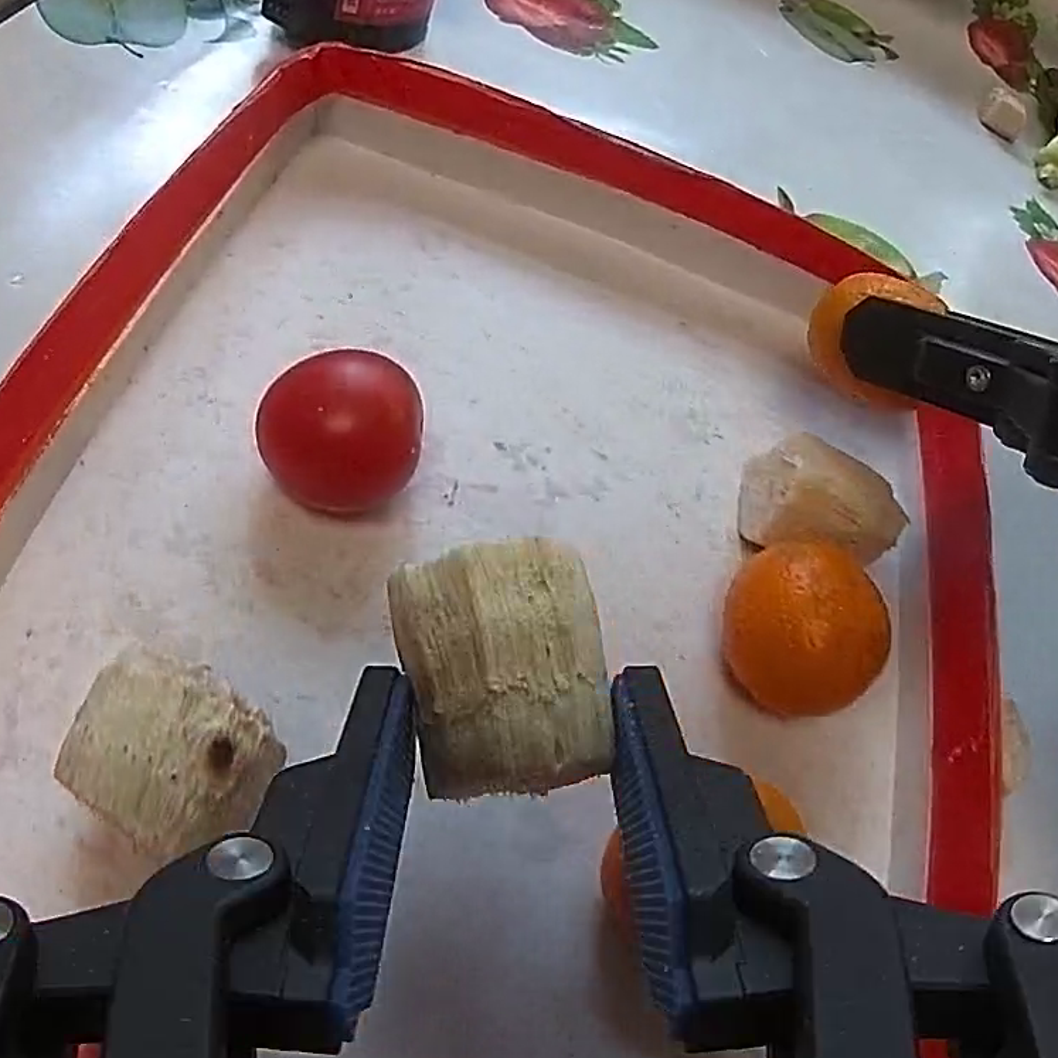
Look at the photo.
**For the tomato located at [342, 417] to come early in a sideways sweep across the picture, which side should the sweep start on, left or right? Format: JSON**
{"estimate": "left"}

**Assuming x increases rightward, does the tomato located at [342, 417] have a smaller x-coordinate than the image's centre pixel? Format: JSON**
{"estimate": "yes"}

